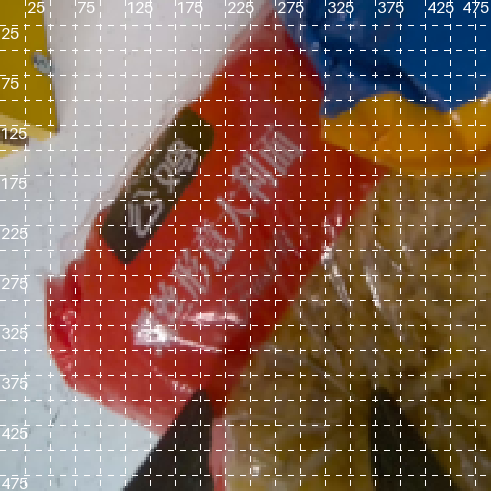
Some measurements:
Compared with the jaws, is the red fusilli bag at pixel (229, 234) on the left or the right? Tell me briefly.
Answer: Left for the red fusilli bag at pixel (229, 234).
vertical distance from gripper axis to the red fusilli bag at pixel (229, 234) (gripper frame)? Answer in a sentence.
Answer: Go 4 centimetres up.
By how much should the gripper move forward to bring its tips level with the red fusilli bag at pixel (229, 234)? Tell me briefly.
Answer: About 2 centimetres, forward only.
